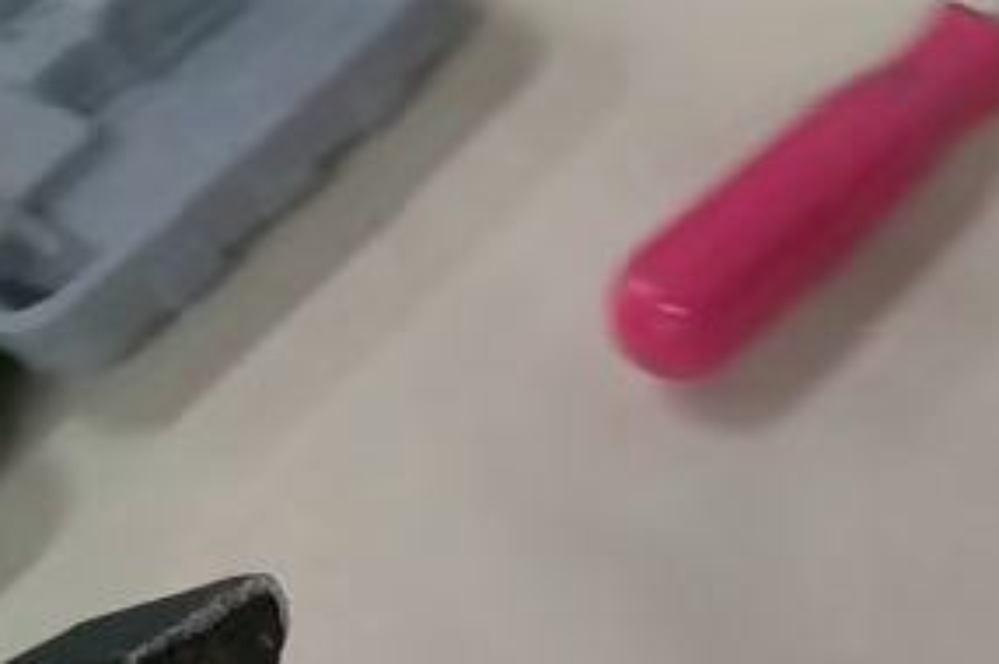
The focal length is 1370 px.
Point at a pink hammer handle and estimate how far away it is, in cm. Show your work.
Location: (717, 274)
Opposite edges: (774, 140), (861, 241)
Span in the image = sqrt((861 - 774)^2 + (241 - 140)^2) = 133 px
Real span ≈ 2.2 cm
Depth = focal length * real span / span in the image = 1370 * 2.2 / 133 = 22.7 cm
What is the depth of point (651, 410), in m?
0.22
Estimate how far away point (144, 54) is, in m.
0.29
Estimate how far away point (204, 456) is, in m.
0.24
